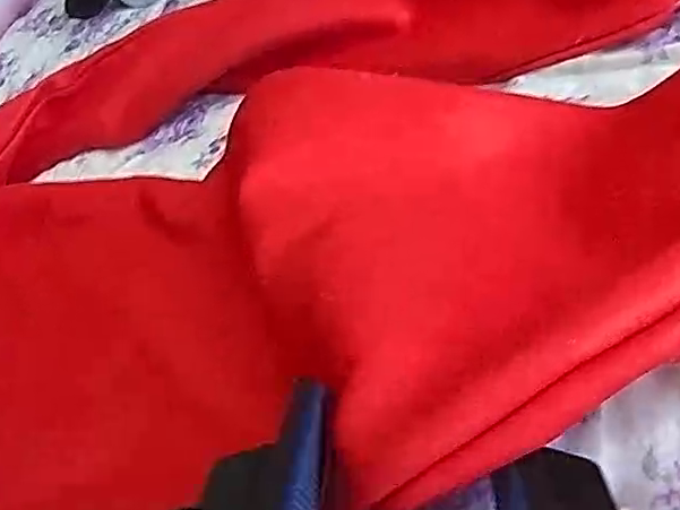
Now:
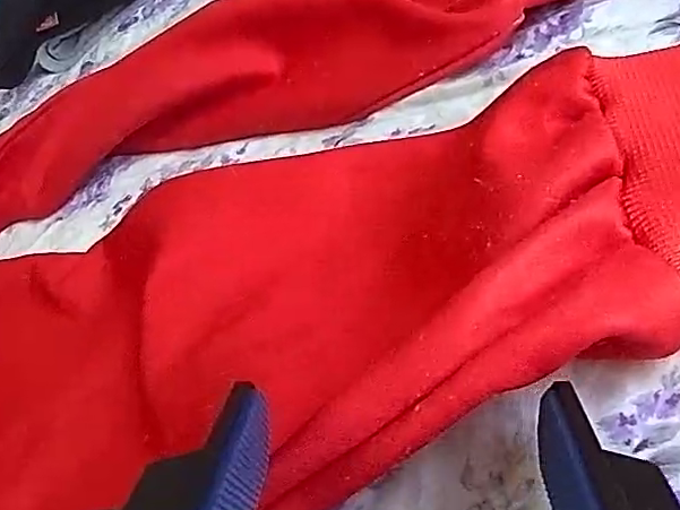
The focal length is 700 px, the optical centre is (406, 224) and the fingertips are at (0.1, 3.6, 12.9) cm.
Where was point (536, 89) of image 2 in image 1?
out of view
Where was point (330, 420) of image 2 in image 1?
[507, 372]
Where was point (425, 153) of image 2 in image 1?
[586, 121]
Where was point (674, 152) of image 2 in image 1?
out of view
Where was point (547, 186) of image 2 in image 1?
out of view
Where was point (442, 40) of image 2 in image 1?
[602, 9]
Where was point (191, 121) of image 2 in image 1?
[297, 66]
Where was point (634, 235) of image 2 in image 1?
out of view
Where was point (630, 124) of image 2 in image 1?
out of view
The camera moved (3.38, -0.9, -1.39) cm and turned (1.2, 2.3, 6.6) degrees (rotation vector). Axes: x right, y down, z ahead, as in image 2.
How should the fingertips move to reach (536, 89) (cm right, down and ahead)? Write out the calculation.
Same point in image 1: out of view, so can't triangulate
Depth ≈ 16.4 cm
Right of the camera = (x - centre x) · depth / focal length = (536 - 406) · 16.4 / 700 = 3.0 cm
Down from the camera = (y - centre y) · depth / focal length = (89 - 224) · 16.4 / 700 = -3.2 cm
Offset = (right, down, depth) - fingertips = (3.0, -3.2, 16.4) - (0.1, 3.6, 12.9) = (2.9, -6.8, 3.5) cm
Between the fingers? no
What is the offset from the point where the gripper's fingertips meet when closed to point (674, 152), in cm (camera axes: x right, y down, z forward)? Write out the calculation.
Same point in image 1: out of view, so can't triangulate
Depth ≈ 14.3 cm
Right of the camera ≈ 5.8 cm
Down from the camera ≈ -1.6 cm
Offset = (right, down, depth) - fingertips = (5.8, -1.6, 14.3) - (0.1, 3.6, 12.9) = (5.7, -5.2, 1.4) cm
Between the fingers? no
